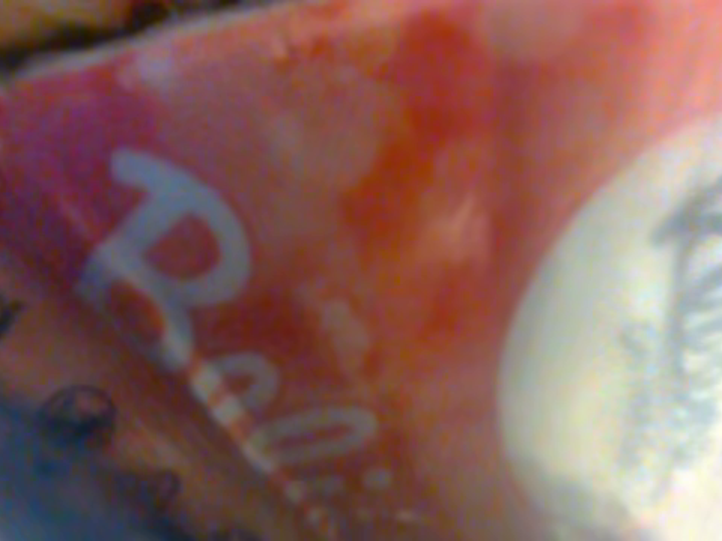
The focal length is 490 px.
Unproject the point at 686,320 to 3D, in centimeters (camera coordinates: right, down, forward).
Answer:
(6.5, 1.0, 9.2)

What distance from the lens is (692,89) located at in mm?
76

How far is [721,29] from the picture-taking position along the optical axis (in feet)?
0.234

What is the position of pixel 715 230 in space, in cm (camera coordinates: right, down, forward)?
(6.5, -0.7, 8.5)

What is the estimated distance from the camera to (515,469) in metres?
0.104

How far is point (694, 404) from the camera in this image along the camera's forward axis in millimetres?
100

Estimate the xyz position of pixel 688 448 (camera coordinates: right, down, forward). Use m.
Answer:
(0.074, 0.041, 0.105)

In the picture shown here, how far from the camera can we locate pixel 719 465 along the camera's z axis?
107mm

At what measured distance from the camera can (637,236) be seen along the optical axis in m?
0.086

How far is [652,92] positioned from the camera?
76 millimetres

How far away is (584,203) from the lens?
0.084 m

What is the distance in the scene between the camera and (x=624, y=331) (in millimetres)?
93

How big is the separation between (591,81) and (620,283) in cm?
3.7
